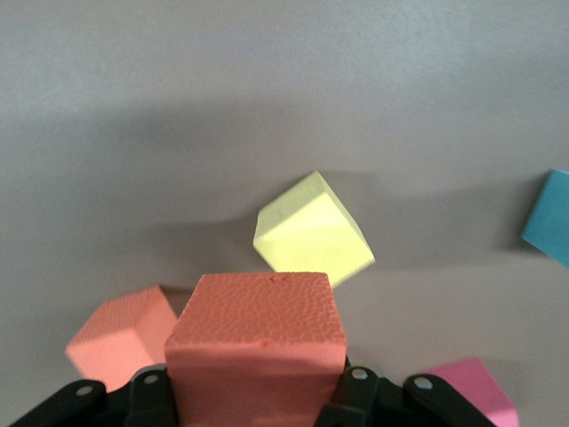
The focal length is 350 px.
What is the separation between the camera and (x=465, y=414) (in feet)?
0.303

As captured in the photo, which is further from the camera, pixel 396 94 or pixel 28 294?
pixel 28 294

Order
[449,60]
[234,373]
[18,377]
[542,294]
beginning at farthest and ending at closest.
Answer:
1. [18,377]
2. [542,294]
3. [449,60]
4. [234,373]

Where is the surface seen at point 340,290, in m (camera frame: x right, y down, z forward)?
(0.049, 0.068, 0.311)

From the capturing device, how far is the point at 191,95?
251 mm

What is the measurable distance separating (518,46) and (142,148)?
283 mm

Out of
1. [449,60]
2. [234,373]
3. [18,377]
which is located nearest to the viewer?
[234,373]

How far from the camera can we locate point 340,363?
11.3 centimetres

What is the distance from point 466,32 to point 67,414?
0.296 meters

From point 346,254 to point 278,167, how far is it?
8.9 cm

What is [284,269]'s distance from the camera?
0.233 meters

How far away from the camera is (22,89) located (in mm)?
250

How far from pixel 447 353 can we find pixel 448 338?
19 mm

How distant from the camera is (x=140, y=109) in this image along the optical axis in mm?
255

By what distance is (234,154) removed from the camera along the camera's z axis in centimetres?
26.7

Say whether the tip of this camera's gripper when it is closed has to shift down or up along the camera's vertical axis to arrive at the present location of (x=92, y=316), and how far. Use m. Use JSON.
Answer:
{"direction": "down", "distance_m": 0.029}

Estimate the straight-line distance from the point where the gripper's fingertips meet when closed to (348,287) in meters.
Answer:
0.161

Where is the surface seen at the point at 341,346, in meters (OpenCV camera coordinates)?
(0.018, 0.043, 0.113)

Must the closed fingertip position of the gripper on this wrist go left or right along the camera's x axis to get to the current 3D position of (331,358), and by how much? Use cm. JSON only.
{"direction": "right", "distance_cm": 2.5}

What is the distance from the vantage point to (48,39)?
238mm

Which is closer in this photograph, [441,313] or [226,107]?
[226,107]

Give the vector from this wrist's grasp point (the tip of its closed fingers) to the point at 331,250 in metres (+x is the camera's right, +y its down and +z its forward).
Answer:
(0.040, -0.036, 0.064)

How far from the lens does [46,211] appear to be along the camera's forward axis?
284 millimetres

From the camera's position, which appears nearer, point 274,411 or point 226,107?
point 274,411

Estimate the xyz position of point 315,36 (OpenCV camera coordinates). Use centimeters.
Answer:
(2.0, -12.4, 23.7)

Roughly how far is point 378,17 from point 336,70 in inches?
1.71
